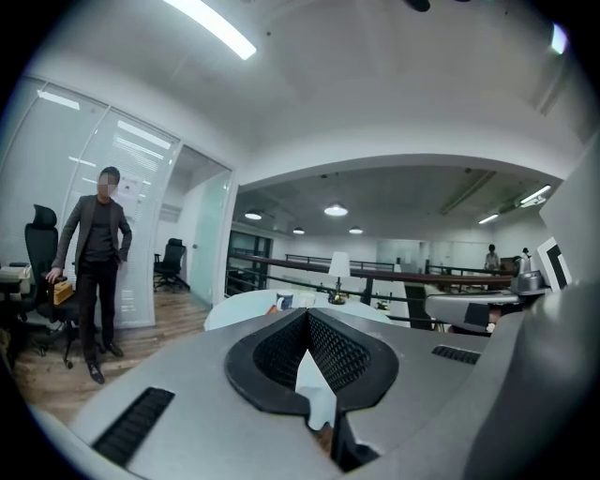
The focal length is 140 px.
the surface at (x=298, y=114) z distance from camera: 1.82 meters.
distance from camera to the surface at (x=179, y=260): 2.53 meters.
camera range to the surface at (x=279, y=161): 1.85 meters.
the surface at (x=304, y=274) camera distance: 6.59 meters.
depth reading for the surface at (x=231, y=184): 2.02 meters.
